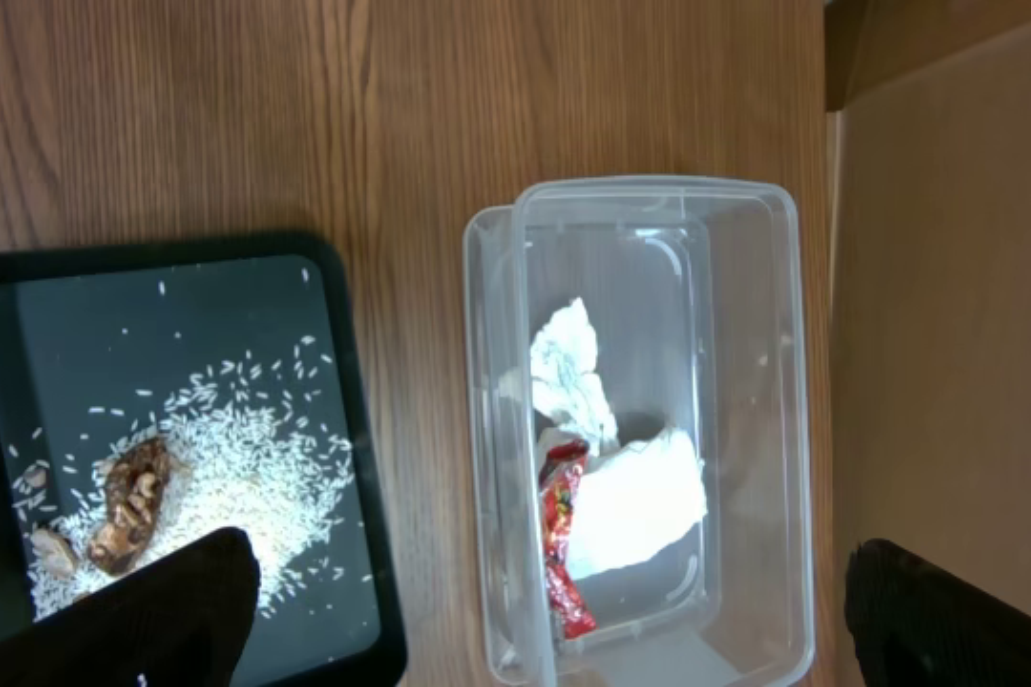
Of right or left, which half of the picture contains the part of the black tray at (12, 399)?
Left

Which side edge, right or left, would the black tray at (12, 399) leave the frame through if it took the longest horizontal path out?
Right

